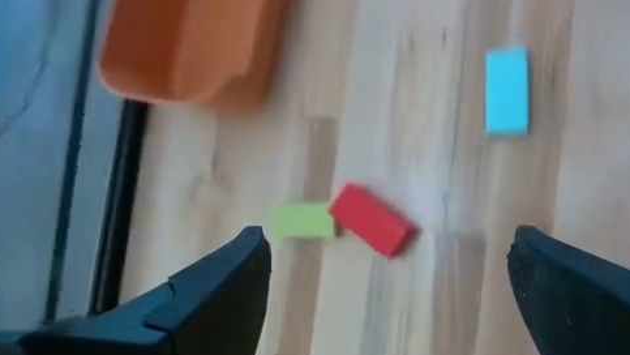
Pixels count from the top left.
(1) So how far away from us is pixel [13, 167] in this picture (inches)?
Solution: Maybe 76.3 inches.
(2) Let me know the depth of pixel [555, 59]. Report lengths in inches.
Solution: Roughly 11.7 inches from the viewpoint.
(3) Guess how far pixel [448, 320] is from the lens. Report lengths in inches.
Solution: 12.3 inches, roughly.
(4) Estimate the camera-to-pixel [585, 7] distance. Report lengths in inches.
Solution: Approximately 11.5 inches.
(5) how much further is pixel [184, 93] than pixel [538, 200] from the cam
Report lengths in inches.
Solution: by 6.2 inches
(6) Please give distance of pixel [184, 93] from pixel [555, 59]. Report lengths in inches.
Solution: I get 13.7 inches.
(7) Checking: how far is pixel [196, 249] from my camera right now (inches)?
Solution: It's about 16.7 inches away.
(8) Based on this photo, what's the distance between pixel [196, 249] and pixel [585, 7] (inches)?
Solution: About 15.5 inches apart.
